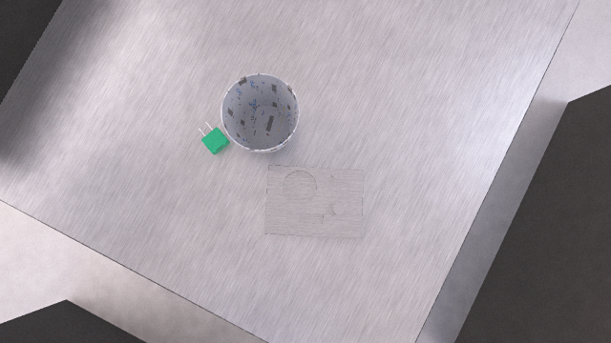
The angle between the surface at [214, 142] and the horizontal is 1°.
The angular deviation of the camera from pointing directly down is 5°.
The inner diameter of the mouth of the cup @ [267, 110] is 0.088m.
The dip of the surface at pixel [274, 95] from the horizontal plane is 81°.
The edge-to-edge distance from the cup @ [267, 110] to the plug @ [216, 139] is 0.018m.
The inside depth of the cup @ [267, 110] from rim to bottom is 0.097m.
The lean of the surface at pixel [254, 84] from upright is 5°.
